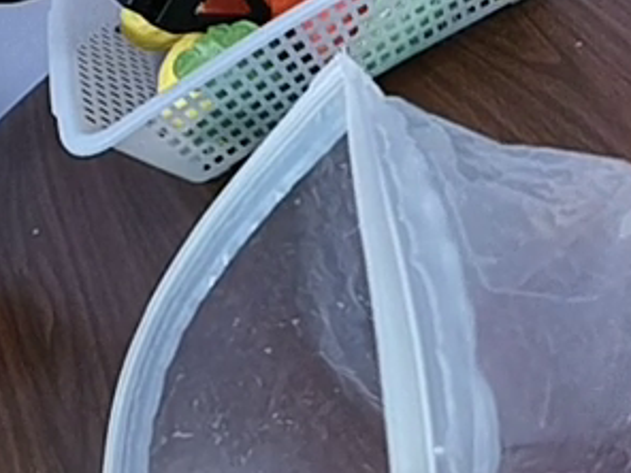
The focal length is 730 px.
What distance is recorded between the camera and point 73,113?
1.401 feet

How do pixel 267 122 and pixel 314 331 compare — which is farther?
pixel 267 122

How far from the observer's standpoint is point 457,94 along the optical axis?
17.25 inches

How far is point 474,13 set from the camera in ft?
1.483

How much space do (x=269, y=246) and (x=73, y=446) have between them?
0.310 metres

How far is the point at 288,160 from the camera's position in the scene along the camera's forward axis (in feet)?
0.575

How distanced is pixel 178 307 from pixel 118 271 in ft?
1.043

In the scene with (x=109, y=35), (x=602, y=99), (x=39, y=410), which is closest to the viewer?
(x=602, y=99)

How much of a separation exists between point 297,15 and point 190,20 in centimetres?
7.9

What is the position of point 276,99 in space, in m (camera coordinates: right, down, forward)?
(-0.025, -0.086, 0.448)

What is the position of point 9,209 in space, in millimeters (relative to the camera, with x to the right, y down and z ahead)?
(-270, -28, 603)

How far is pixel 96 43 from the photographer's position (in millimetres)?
518

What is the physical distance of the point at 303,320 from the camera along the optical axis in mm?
203

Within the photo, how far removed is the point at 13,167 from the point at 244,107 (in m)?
0.305

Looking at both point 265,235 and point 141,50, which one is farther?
point 141,50

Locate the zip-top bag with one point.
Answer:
(557, 299)

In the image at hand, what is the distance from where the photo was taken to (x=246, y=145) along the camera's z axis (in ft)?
1.572

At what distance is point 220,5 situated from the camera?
46.4 cm
